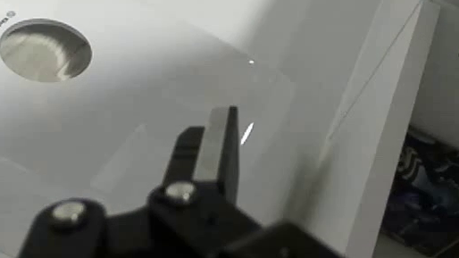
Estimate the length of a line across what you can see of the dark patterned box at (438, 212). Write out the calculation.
Physical size ≈ 12.4 cm
Endpoints: (426, 256), (457, 149)
Apparent size = sqrt((457 - 426)^2 + (256 - 149)^2) = 111 px
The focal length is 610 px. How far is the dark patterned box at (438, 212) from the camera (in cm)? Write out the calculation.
Distance from the camera = focal length * physical size / apparent size = 610 * 12.4 / 111 = 68.1 cm
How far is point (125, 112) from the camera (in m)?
0.551
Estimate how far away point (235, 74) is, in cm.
62.4
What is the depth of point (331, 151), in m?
0.680
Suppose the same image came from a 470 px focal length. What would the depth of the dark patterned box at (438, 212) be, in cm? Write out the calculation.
Distance from the camera = focal length * physical size / apparent size = 470 * 12.4 / 111 = 52.5 cm
